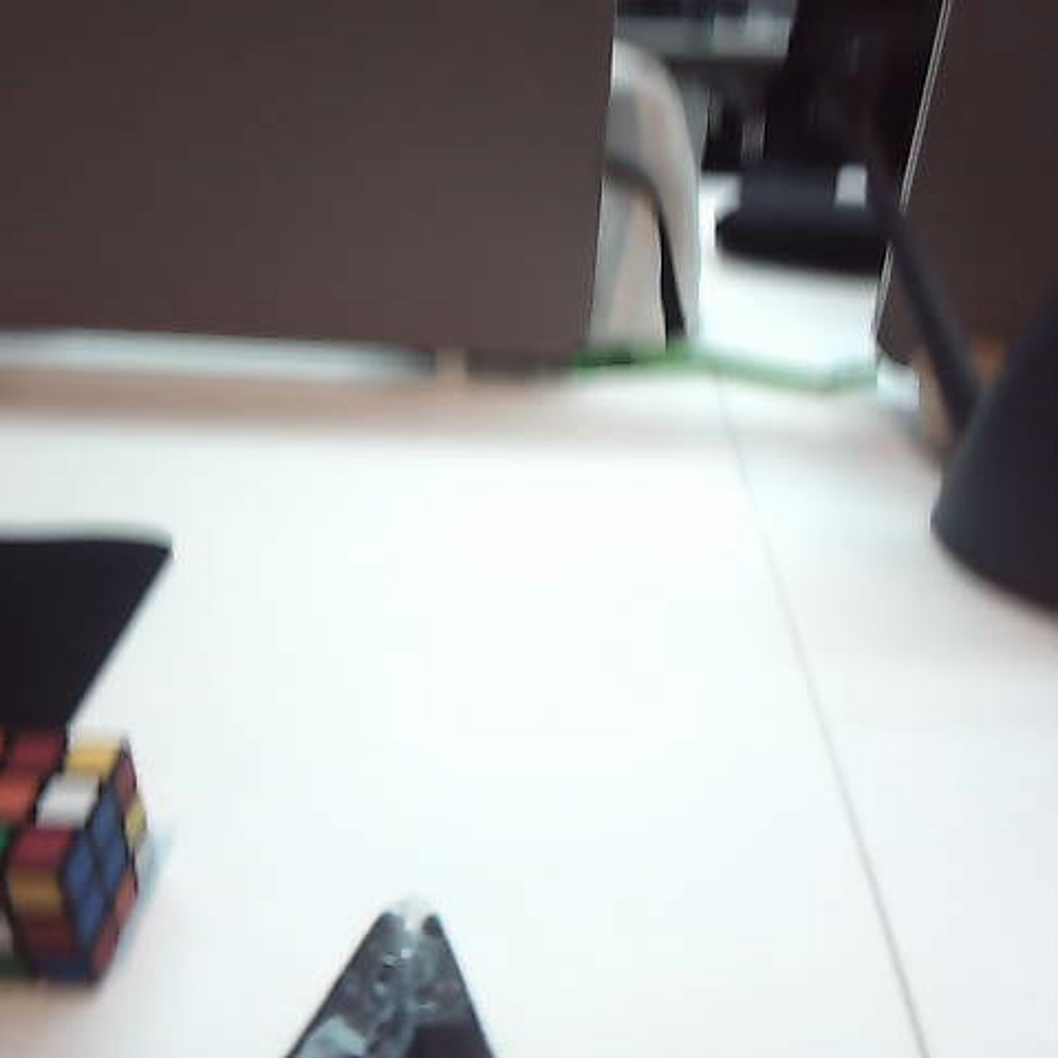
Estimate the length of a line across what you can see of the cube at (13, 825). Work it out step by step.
True span ~ 7.7 cm
Opposite edges: (10, 978), (16, 732)
Span in pixels = sqrt((16 - 10)**2 + (978 - 732)**2) = 246 px
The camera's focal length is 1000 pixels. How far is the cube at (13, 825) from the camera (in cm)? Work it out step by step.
Distance from the camera = focal length * true span / span in pixels = 1000 * 7.7 / 246 = 31.3 cm
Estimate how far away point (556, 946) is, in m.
0.337
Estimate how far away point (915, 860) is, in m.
0.373
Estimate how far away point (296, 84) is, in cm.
64.7
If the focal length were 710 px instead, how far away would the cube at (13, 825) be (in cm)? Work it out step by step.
Distance from the camera = focal length * true span / span in pixels = 710 * 7.7 / 246 = 22.2 cm
